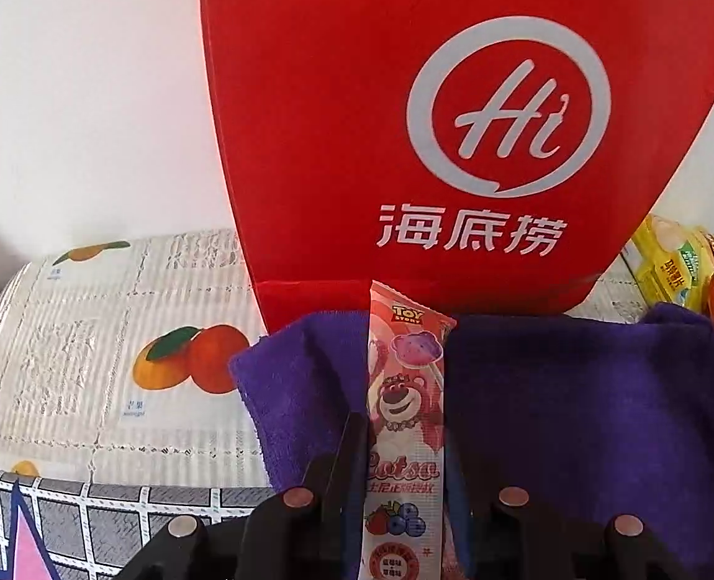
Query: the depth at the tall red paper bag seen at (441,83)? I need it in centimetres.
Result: 11.7
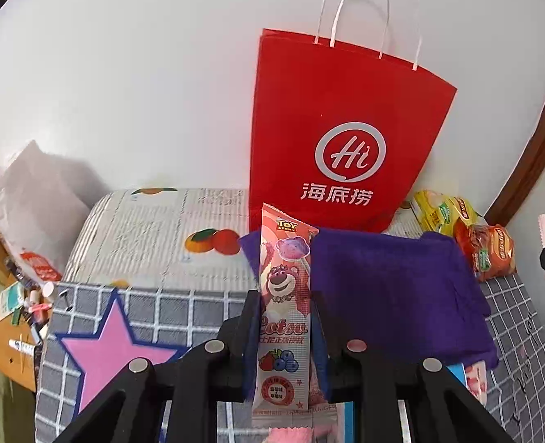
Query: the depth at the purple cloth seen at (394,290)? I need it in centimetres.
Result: 31.9
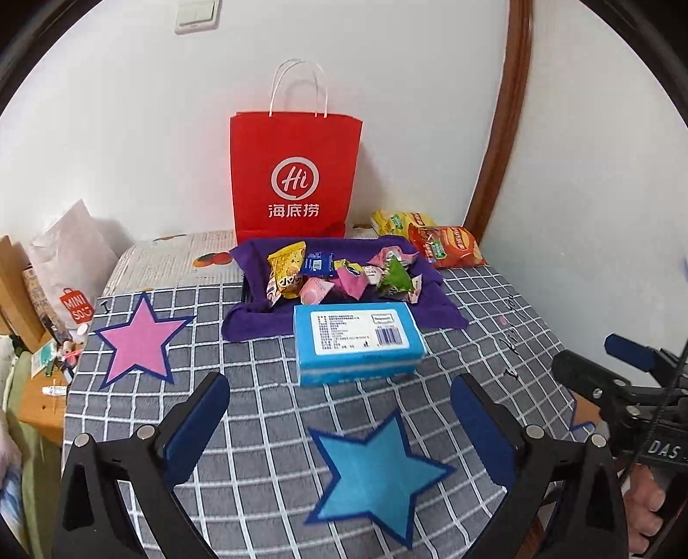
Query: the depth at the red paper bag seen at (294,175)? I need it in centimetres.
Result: 44.0
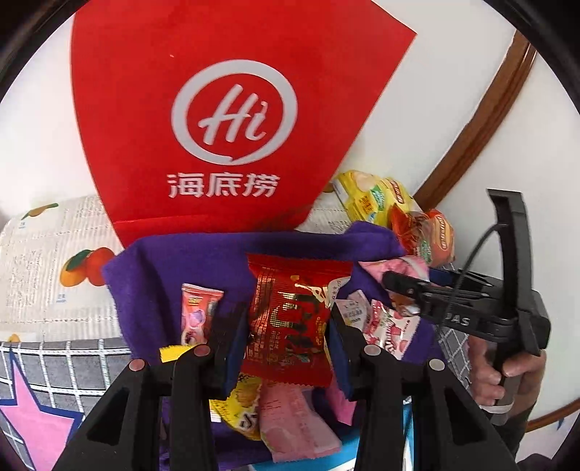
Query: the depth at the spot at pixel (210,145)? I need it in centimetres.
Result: 13.9
